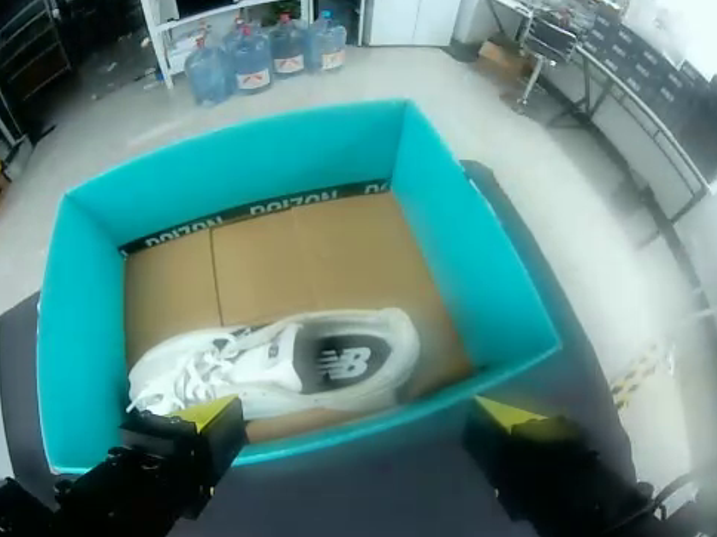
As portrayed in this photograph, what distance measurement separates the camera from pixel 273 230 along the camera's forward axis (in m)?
0.388

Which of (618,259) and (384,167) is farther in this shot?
(618,259)

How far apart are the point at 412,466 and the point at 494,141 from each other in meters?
1.946

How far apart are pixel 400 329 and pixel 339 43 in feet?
7.367

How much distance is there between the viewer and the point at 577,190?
63.84 inches

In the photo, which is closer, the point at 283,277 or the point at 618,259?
the point at 283,277

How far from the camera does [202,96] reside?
1686 millimetres

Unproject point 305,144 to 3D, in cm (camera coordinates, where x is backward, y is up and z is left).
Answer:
(-31.8, 13.5, 5.7)

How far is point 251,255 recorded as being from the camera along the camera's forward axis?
0.371 m

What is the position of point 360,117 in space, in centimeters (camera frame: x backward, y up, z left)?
(-30.7, 16.2, -0.2)

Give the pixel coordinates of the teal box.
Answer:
[73, 345]

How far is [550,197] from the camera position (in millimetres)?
1555

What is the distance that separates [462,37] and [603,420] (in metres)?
3.178

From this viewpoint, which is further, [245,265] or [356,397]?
[245,265]

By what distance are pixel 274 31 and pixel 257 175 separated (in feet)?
6.622

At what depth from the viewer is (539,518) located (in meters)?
0.047

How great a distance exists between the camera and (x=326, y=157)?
1.130 ft

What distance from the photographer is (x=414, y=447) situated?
28.4 cm
